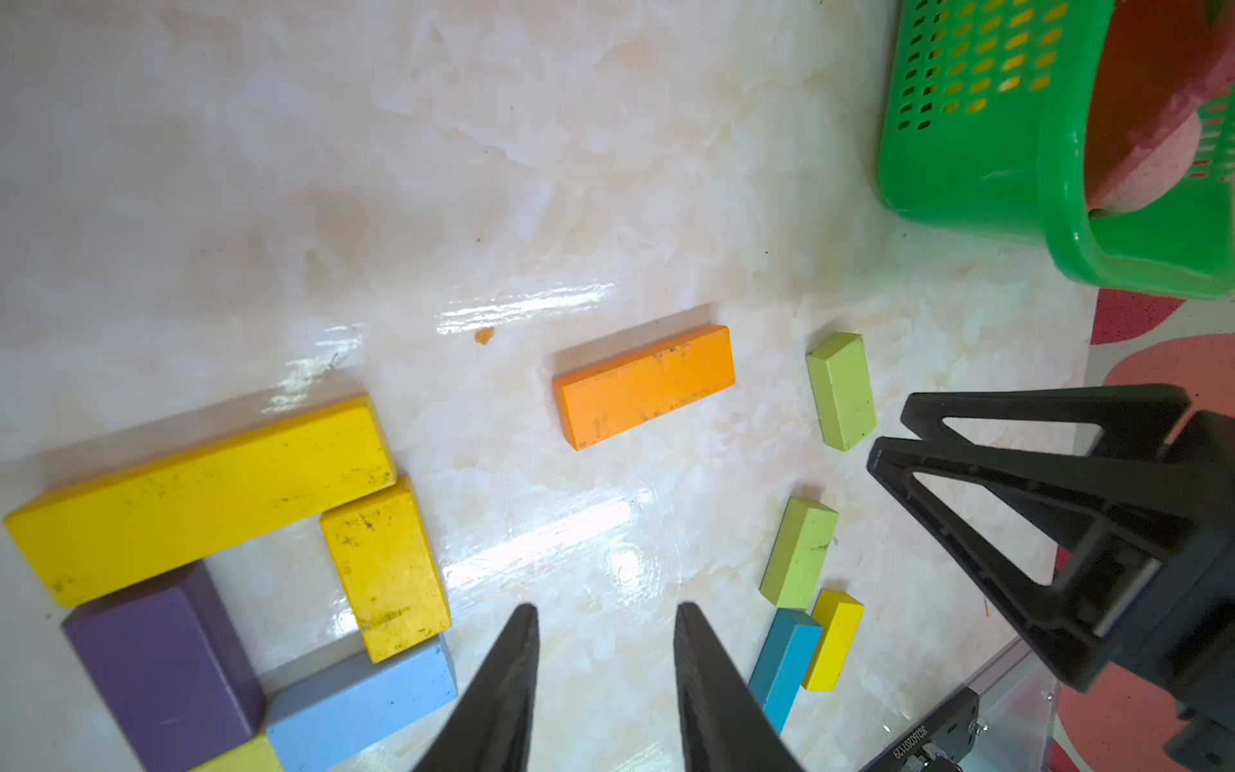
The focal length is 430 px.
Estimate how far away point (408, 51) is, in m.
0.14
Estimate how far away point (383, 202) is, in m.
0.15
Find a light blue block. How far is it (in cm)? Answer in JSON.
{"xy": [345, 709], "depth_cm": 16.0}
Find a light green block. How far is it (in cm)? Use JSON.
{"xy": [838, 360], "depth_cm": 23.8}
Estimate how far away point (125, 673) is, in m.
0.13
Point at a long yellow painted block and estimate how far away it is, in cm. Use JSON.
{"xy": [100, 534], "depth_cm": 12.3}
